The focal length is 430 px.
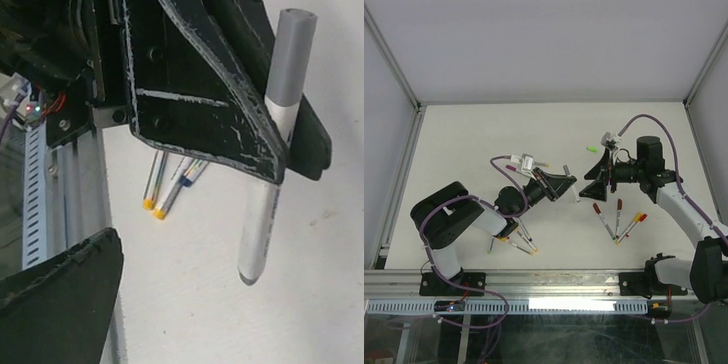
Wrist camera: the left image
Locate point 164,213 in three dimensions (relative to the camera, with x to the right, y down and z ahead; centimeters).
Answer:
(-1.5, 2.9, 40.3)

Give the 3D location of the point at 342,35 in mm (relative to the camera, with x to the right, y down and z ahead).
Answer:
(145, -133, 372)

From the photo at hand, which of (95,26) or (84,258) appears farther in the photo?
(95,26)

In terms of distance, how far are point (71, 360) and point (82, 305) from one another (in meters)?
0.014

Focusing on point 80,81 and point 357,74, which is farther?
point 80,81

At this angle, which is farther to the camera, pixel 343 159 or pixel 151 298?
pixel 151 298

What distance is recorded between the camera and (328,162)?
153 mm

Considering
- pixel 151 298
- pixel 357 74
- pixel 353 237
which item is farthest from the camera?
pixel 151 298

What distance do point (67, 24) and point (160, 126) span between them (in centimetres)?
10.4

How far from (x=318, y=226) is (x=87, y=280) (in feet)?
0.772

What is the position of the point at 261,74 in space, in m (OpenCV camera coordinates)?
(0.032, -0.042, 0.167)

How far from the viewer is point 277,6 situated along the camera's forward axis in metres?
0.432

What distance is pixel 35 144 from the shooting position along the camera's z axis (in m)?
0.574

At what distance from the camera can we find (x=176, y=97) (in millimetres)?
182

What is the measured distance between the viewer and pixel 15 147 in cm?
60.4

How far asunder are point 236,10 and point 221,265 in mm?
227

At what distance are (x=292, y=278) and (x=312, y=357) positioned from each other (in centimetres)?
5.8

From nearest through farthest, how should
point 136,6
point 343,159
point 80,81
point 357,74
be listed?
point 136,6 → point 343,159 → point 357,74 → point 80,81

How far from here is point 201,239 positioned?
37.4 centimetres

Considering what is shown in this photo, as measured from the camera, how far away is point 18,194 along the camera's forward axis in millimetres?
560

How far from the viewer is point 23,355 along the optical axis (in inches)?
3.49

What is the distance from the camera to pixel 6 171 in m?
0.597
